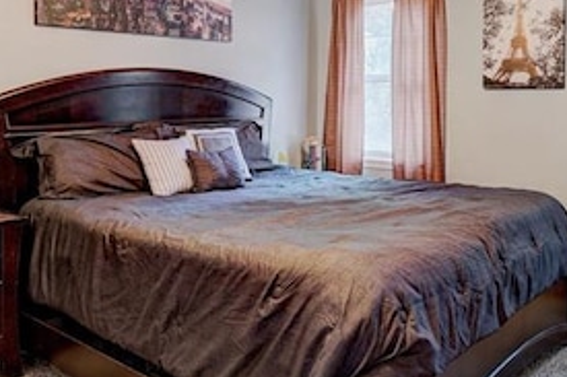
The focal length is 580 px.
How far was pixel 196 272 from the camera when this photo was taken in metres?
2.11

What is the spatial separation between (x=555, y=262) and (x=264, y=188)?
62.7 inches

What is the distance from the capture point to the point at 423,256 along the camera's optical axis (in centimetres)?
198

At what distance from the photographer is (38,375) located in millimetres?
2893

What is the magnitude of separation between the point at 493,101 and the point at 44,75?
3.09 metres

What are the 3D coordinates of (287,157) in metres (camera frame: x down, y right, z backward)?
(-0.30, 0.04, -5.08)

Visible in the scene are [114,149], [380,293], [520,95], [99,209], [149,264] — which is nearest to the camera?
[380,293]

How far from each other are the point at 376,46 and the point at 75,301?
10.7ft

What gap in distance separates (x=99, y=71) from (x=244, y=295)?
225cm

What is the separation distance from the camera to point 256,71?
466 cm

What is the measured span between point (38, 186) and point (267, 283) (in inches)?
75.7

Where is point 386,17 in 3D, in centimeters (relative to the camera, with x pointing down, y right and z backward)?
(-147, 88, -474)

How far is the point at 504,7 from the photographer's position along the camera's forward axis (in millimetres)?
4015

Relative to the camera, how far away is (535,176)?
4.09 metres

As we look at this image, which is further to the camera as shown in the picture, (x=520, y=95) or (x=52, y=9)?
(x=520, y=95)

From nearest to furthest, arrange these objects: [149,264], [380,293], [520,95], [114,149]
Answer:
[380,293]
[149,264]
[114,149]
[520,95]

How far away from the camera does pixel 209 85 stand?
13.9 feet

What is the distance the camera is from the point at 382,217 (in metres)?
2.60

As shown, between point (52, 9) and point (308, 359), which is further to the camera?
point (52, 9)

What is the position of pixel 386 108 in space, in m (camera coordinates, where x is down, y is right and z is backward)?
(-0.70, 0.87, -4.82)

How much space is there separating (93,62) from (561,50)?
312cm

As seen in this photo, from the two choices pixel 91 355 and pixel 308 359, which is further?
pixel 91 355

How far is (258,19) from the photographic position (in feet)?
15.1
